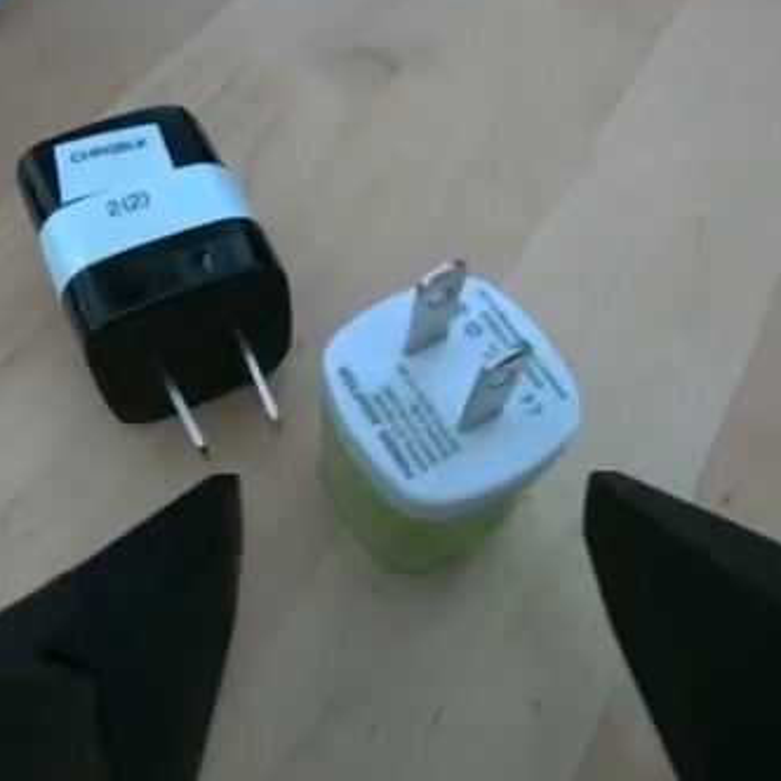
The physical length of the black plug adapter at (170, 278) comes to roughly 48 millimetres.
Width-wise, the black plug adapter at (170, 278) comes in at 31 millimetres.
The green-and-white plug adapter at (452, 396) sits 96 millimetres from the camera.
